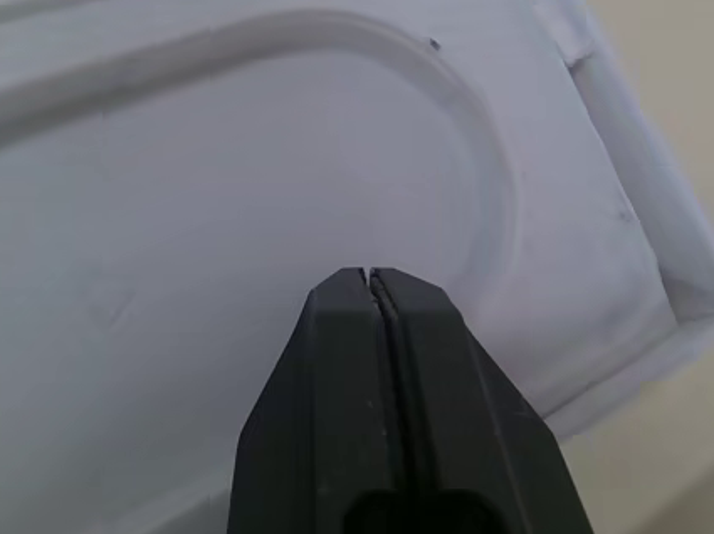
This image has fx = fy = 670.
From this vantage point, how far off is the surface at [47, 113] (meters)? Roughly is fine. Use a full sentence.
The surface at [47, 113] lies at roughly 0.09 m from the camera.
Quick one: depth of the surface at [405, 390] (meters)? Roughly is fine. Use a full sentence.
The camera's distance to the surface at [405, 390] comes out to 0.07 m.
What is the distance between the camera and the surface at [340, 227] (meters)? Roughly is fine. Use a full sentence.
From where the picture was taken, the surface at [340, 227] is about 0.11 m away.
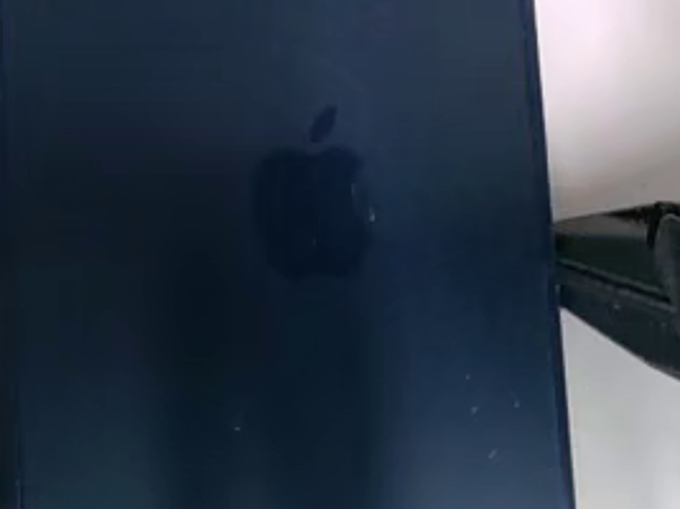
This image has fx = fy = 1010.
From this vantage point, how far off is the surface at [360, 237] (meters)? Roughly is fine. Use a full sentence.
The surface at [360, 237] lies at roughly 0.11 m from the camera.
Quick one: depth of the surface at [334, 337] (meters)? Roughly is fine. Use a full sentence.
The camera's distance to the surface at [334, 337] comes out to 0.11 m.
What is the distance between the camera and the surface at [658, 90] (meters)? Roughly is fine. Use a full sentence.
From where the picture was taken, the surface at [658, 90] is about 0.18 m away.
